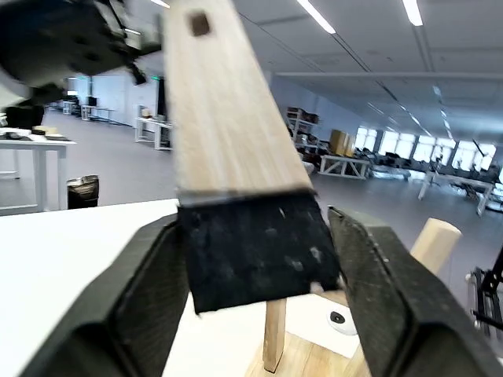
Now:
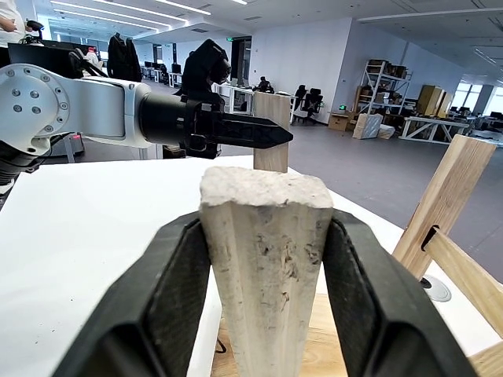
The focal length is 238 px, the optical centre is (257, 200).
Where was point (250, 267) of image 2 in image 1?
out of view
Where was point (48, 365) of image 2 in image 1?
out of view
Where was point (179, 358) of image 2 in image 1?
on the gripper
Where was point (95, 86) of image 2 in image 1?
out of view
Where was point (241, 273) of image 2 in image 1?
out of view
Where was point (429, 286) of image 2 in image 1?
[342, 321]
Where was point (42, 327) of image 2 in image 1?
out of view
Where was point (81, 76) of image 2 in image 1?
out of view
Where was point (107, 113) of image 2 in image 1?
out of view
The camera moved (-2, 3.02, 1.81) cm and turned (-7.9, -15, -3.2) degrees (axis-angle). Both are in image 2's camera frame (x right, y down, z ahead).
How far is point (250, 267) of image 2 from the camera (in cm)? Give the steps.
Match in image 1: out of view, so can't triangulate
Depth by eye ~ 8.7 cm
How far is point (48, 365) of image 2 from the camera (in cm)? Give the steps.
Match in image 1: out of view, so can't triangulate
Depth by eye ~ 22.8 cm
